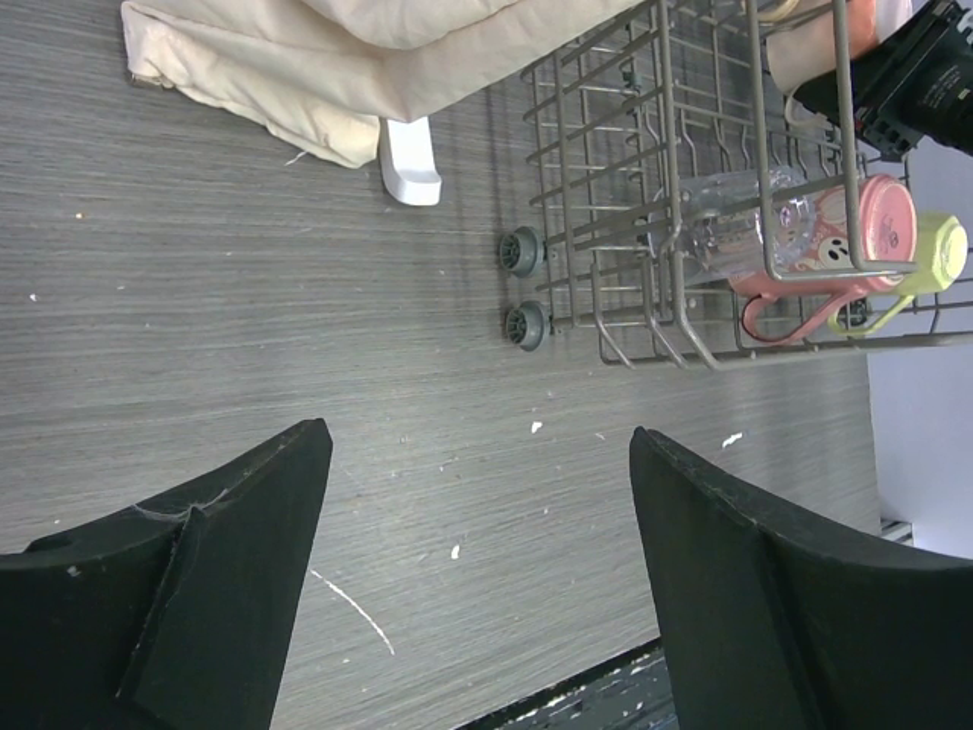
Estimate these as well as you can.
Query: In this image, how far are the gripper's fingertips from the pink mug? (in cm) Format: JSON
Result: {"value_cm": 43.0}
